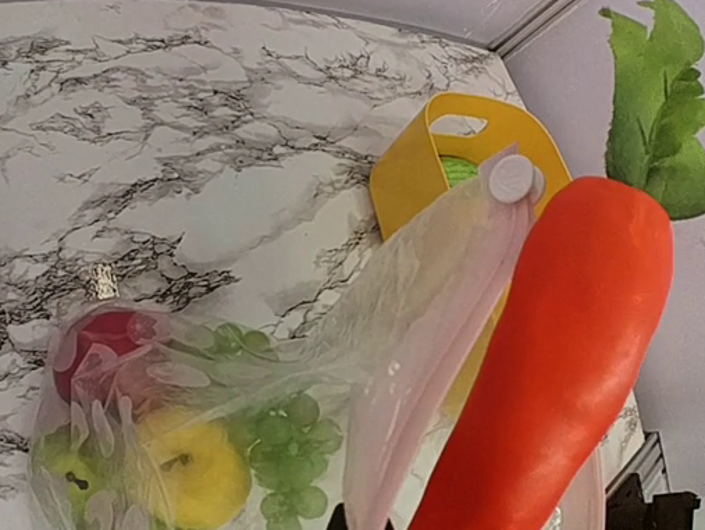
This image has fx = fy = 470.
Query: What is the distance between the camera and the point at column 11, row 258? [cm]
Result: 27.8 centimetres
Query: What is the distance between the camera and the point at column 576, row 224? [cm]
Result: 9.6 centimetres
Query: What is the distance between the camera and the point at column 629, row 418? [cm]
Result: 60.6 centimetres
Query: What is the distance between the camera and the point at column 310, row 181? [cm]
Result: 43.8 centimetres
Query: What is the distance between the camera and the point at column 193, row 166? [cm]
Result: 38.0 centimetres
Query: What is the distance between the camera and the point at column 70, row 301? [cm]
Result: 29.4 centimetres
